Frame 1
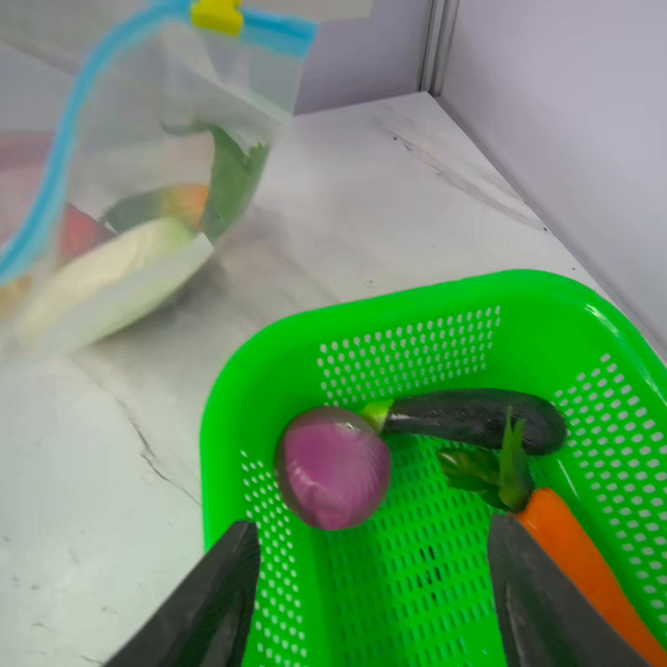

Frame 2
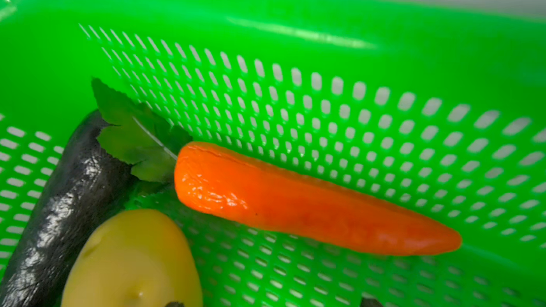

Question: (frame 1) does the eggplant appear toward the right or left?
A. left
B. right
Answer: B

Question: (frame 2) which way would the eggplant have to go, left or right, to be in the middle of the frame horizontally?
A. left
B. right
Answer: B

